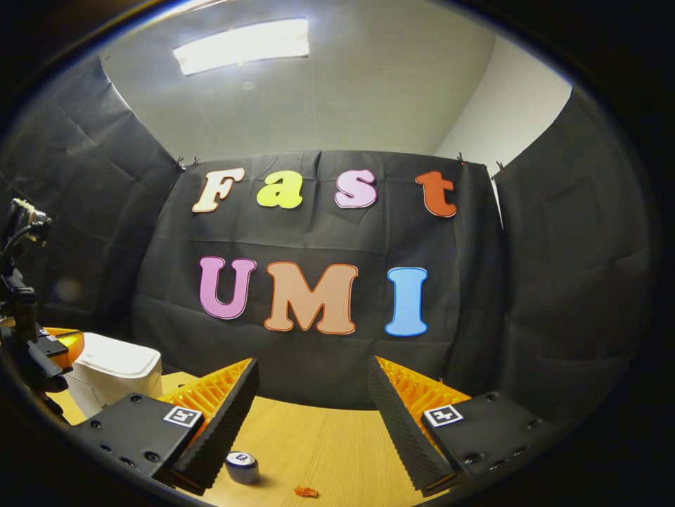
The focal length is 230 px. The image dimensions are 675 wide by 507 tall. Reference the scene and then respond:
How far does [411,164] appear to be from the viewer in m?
1.383

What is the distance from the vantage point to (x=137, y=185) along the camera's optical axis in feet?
2.878

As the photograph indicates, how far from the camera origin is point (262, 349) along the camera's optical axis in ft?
2.507

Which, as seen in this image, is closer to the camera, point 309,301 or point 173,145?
point 309,301

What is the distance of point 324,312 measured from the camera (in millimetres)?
817

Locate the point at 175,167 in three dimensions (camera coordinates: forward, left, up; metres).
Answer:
(1.220, 1.090, 0.728)

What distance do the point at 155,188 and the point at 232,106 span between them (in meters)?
1.633

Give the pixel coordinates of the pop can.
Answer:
(242,466)

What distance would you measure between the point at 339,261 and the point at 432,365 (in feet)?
1.950

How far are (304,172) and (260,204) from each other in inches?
13.88

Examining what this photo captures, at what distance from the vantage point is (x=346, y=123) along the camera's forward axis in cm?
236.9

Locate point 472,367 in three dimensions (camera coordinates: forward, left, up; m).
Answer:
(0.716, -0.571, -0.498)

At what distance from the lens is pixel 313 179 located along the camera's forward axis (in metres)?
1.210

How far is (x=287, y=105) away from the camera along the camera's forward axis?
2.018m

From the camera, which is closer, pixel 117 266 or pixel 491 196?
pixel 117 266

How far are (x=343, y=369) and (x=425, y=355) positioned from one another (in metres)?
0.312

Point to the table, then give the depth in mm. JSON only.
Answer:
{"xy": [323, 443], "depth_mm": 435}

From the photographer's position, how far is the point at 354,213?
1080mm

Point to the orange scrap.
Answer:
(305, 491)

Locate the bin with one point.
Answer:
[114, 372]
